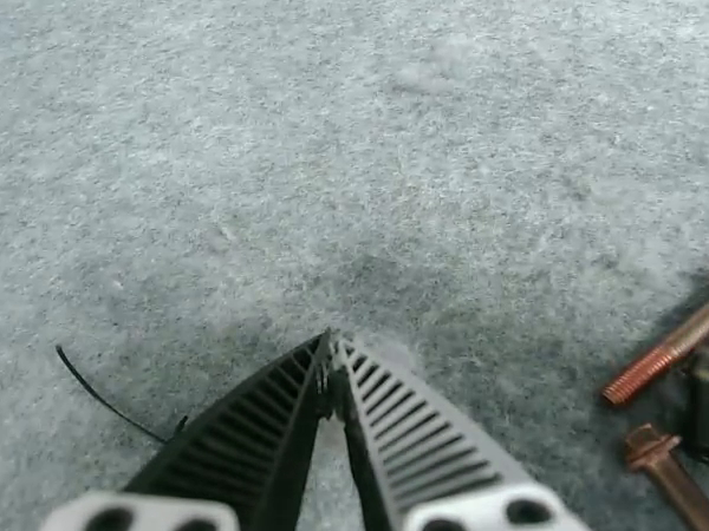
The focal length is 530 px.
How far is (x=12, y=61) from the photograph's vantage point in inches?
13.47

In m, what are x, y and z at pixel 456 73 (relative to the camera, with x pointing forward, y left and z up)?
(0.287, -0.054, 0.102)

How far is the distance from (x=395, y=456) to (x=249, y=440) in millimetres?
26

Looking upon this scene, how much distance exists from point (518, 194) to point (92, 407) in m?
0.19

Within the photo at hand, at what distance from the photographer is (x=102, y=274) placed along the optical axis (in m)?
0.23

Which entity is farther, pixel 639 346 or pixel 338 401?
pixel 639 346

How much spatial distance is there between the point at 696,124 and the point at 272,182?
0.20m

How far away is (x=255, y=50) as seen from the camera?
31.9cm

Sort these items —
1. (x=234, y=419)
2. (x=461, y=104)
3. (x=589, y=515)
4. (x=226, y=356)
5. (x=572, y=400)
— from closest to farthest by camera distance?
(x=234, y=419), (x=589, y=515), (x=572, y=400), (x=226, y=356), (x=461, y=104)

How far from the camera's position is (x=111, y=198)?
260mm

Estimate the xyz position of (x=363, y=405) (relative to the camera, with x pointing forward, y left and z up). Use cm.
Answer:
(10.5, -0.2, -2.8)

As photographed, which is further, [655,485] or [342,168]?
[342,168]

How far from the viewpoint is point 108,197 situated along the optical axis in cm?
26.1

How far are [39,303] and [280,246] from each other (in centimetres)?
10.6

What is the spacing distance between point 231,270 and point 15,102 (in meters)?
0.20

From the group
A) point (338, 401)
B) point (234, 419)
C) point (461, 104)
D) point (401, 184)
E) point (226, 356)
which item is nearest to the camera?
point (234, 419)

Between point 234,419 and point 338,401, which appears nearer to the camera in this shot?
point 234,419

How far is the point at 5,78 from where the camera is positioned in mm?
332

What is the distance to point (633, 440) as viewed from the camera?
164 mm

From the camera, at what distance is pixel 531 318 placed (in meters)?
0.20

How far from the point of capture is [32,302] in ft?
0.75

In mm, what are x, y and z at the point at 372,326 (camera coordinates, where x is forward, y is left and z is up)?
(204, -7, -23)

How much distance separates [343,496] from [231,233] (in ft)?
0.41
